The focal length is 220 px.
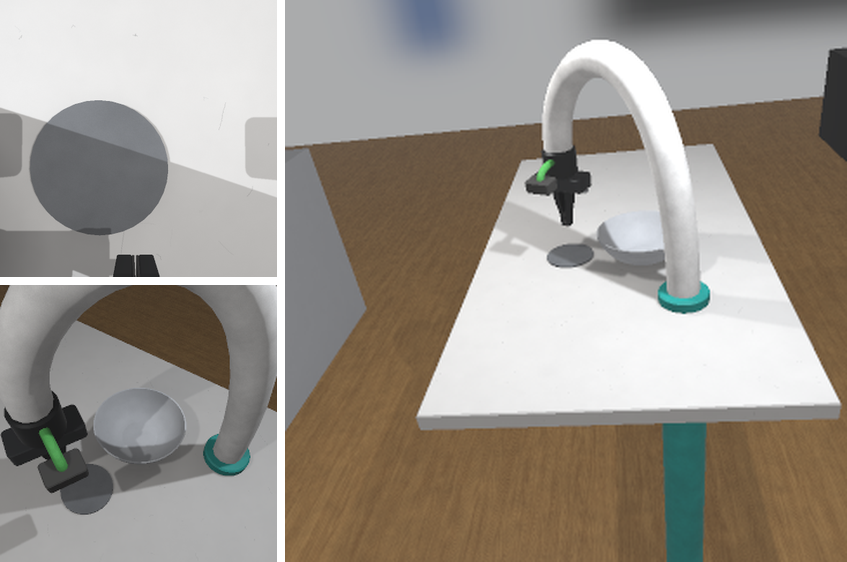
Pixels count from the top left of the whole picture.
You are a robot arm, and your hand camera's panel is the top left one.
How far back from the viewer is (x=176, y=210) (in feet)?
0.557

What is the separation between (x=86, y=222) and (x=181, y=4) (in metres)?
0.168

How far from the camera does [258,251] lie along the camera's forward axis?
0.582 ft

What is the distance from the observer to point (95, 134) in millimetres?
156

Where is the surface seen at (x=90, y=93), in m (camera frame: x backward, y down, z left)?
(-0.157, -0.032, 0.034)

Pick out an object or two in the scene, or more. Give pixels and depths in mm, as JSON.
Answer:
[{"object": "coaster", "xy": [99, 167], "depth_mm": 159}]

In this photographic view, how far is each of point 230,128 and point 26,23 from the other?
0.531ft

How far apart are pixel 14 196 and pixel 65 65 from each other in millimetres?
104

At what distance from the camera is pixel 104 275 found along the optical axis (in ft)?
0.565

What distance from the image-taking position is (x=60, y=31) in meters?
0.151

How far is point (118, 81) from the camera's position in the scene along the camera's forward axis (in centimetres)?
15.7

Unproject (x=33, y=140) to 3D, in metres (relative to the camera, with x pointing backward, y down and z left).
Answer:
(-0.158, 0.001, 0.076)

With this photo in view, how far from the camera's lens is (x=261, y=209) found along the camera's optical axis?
0.174 m

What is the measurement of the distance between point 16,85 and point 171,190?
135 millimetres

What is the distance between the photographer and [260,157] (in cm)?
16.9
